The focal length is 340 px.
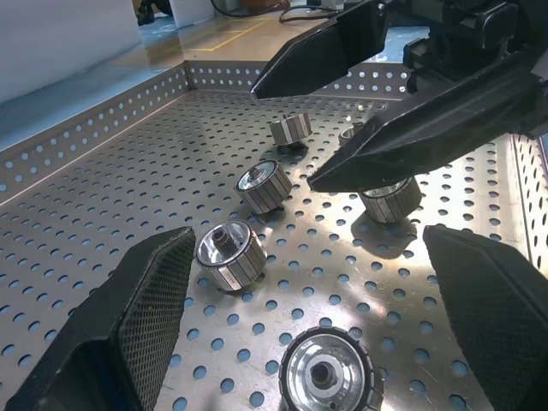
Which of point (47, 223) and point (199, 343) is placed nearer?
point (199, 343)

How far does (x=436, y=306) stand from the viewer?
0.17 metres

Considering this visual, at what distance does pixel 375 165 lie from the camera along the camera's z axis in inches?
4.18

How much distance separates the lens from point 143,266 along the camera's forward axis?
0.07m

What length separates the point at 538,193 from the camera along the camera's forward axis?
186 mm

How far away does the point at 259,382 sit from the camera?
0.15 metres

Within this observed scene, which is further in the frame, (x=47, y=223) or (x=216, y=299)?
(x=47, y=223)

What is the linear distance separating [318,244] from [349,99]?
9.53 inches

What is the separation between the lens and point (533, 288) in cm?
6.4

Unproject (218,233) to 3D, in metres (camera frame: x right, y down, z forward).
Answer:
(-0.031, 0.014, 0.189)

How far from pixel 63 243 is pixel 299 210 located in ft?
0.57

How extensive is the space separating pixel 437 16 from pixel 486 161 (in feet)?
0.55

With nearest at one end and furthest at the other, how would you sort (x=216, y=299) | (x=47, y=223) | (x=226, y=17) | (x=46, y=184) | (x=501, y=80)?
(x=501, y=80) → (x=216, y=299) → (x=47, y=223) → (x=46, y=184) → (x=226, y=17)

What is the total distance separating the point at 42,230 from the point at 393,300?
0.26 m

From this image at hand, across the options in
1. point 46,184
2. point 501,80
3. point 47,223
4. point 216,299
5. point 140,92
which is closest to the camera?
point 501,80

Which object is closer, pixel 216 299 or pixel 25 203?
pixel 216 299

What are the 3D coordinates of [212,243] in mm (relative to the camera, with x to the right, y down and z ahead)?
(-34, 20, 189)

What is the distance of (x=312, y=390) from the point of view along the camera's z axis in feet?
0.41

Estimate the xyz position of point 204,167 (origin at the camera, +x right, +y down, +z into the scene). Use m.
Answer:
(-0.063, -0.038, 0.307)

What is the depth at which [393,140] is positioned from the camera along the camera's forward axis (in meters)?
0.10

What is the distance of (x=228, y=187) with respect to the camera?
27.5 cm

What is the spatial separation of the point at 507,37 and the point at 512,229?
124 mm

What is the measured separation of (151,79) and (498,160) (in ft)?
1.31
